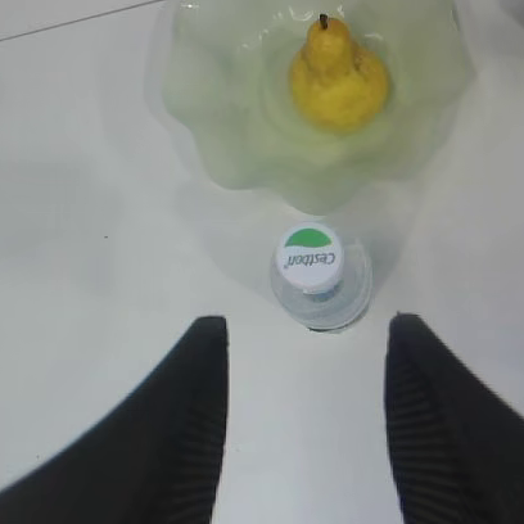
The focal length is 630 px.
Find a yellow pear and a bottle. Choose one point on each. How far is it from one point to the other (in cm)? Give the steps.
Yellow pear: at (339, 84), depth ≈ 43.0 cm
Bottle: at (320, 274), depth ≈ 28.8 cm
Gap in the image plane ≈ 11.3 cm
Depth gap = 43.0 − 28.8 = 14.2 cm
Distance = √(gap in the image plane² + depth gap²) = √(11.3² + 14.2²) = 18.1 cm
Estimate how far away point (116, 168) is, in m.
0.503
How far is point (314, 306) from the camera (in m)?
0.316
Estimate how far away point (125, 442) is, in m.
0.077
